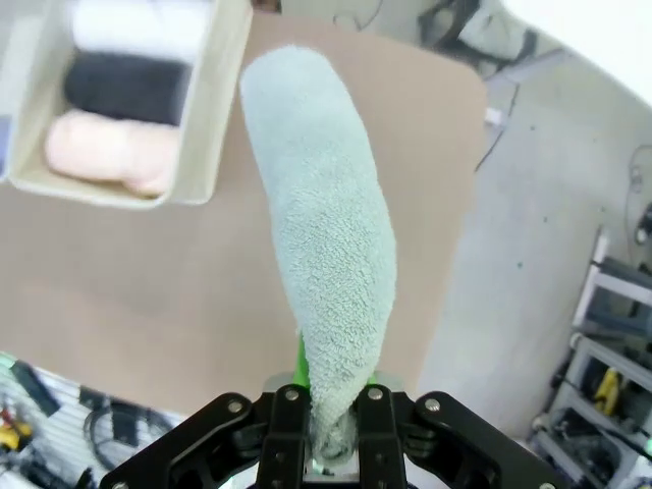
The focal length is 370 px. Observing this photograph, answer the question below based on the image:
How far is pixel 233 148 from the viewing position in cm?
44.2

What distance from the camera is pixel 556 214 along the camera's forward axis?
1463 millimetres

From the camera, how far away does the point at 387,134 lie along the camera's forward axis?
0.456 m

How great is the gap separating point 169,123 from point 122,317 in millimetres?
281

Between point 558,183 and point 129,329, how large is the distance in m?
1.705

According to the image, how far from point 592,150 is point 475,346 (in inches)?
44.05

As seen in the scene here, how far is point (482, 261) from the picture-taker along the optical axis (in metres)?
1.466

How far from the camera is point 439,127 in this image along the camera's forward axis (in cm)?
46.1

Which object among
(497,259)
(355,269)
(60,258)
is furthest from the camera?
(497,259)

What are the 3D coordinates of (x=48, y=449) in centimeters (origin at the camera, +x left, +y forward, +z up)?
(71.3, 66.0, -50.4)

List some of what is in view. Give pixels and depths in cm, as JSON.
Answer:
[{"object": "grey-teal towel", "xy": [326, 234], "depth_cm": 12.3}, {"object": "pink roll", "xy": [103, 153], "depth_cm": 35.4}]

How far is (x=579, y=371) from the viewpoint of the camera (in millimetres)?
1461

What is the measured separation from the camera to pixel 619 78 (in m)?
0.492

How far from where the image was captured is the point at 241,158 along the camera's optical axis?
0.446 metres

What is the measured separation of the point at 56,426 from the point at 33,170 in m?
0.673

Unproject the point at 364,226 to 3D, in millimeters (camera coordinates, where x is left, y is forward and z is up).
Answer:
(-13, 127, 9)

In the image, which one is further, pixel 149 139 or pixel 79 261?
pixel 79 261
